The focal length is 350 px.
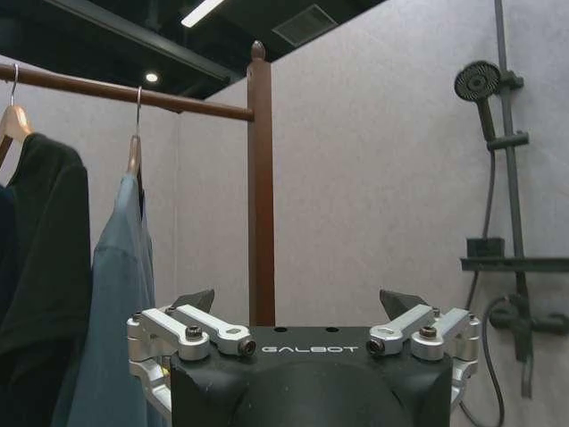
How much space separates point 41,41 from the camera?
4.655 meters

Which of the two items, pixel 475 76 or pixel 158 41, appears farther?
pixel 158 41

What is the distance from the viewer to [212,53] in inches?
183.16

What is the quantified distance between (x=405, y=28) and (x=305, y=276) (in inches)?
43.69

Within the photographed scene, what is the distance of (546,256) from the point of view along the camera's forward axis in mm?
908

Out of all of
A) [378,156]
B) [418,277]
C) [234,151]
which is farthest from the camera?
[234,151]

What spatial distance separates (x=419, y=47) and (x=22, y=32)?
5351 millimetres

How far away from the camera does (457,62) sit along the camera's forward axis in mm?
1221

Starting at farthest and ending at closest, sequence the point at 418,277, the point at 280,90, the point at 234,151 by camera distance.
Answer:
the point at 234,151 → the point at 280,90 → the point at 418,277

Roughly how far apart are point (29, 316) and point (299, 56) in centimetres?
171.1

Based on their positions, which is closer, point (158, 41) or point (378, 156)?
point (378, 156)

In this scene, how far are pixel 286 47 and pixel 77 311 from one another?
14.994 feet

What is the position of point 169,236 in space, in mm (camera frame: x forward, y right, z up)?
(2398, -796, -157)

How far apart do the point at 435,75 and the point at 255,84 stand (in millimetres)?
895

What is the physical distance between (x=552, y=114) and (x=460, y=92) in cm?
28.1

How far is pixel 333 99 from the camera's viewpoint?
1.583 m

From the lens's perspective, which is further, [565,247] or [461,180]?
[461,180]

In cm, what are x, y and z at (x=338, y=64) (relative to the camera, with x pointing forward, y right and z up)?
(158.2, 24.6, 67.5)

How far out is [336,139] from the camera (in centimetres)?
155.3

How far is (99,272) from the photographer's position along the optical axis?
1.031 feet

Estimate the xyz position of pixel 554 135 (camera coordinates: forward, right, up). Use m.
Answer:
(1.014, 0.783, 0.227)

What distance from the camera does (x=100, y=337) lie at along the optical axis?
30.8cm

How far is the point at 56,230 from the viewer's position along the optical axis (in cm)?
31.9
